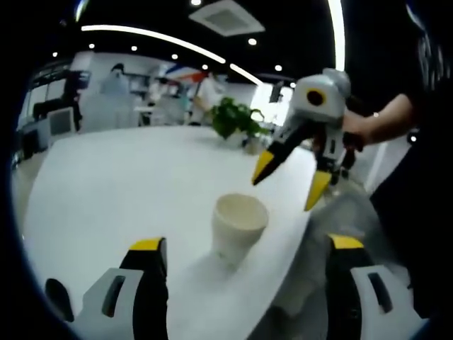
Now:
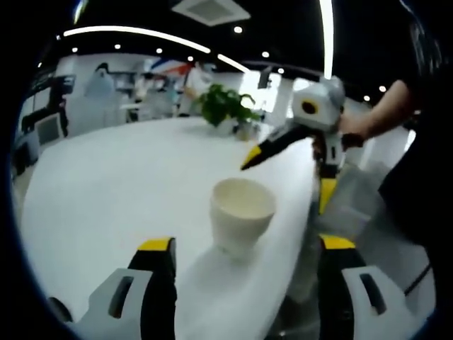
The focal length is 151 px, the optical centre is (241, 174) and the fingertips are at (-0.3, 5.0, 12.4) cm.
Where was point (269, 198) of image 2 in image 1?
[264, 213]
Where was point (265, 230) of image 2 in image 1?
[258, 240]
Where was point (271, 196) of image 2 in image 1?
[266, 211]
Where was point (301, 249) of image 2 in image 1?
[294, 258]
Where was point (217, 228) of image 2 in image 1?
[216, 235]
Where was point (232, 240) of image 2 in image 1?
[228, 247]
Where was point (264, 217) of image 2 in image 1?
[257, 228]
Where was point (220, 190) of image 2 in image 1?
[222, 203]
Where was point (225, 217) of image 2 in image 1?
[223, 226]
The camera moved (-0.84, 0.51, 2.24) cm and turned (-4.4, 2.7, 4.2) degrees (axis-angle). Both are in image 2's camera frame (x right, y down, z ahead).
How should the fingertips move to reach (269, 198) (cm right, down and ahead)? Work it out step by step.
Match in image 1: (264, 213)
Lens distortion: small
Corrected for the turn = (264, 213) rotated by (4.4, -2.7, -4.2) degrees = (259, 199)
Shift in x = 259 - 269 = -10 px
Pixels from centre = 259 - 241 = 18 px
Depth = (focal length * move right - pixels from centre * move ahead) / shift = (151 * (-0.84) - 18 * 2.24) / (-10) = (-126.84 - 40.32) / (-10) = -167.16 / (-10) = 16.7 cm
Right of the camera = (x - centre x) * depth / focal length = (269 - 241) * 16.7 / 151 = 3.1 cm
Down from the camera = (y - centre y) * depth / focal length = (198 - 174) * 16.7 / 151 = 2.7 cm
Offset = (right, down, depth) - fingertips = (3.1, 2.7, 16.7) - (-0.3, 5.0, 12.4) = (3.4, -2.3, 4.3) cm
Between the fingers? no
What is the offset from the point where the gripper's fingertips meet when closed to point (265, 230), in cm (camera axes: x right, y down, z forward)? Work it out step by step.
Match in image 1: (258, 240)
Lens distortion: small
Corrected for the turn = (258, 240) rotated by (4.4, -2.7, -4.2) degrees = (255, 225)
Shift in x = 255 - 265 = -10 px
Pixels from centre = 255 - 241 = 14 px
Depth = (focal length * move right - pixels from centre * move ahead) / shift = (151 * (-0.84) - 14 * 2.24) / (-10) = (-126.84 - 31.36) / (-10) = -158.2 / (-10) = 15.8 cm
Right of the camera ~ 2.7 cm
Down from the camera ~ 6.2 cm
Offset = (right, down, depth) - fingertips = (2.7, 6.2, 15.8) - (-0.3, 5.0, 12.4) = (3.0, 1.2, 3.4) cm
Between the fingers? no
